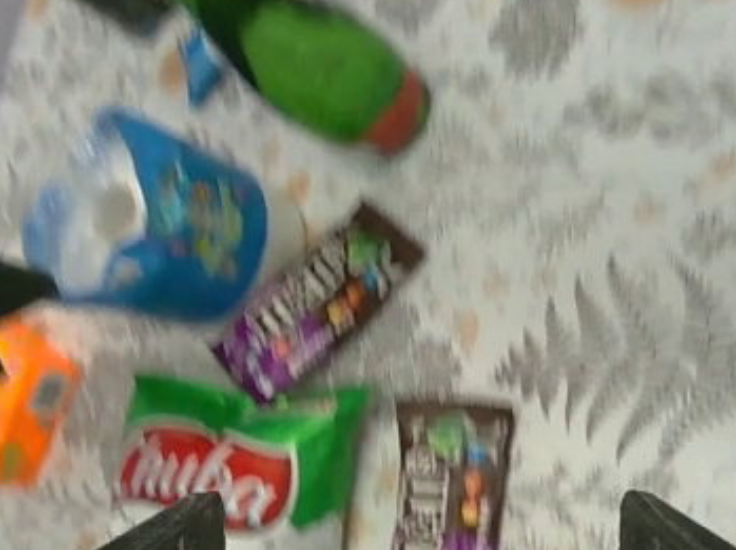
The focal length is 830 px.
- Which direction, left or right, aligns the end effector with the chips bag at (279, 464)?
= left
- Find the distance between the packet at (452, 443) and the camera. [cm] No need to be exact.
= 43
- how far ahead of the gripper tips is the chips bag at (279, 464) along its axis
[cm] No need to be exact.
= 17
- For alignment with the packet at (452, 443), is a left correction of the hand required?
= no
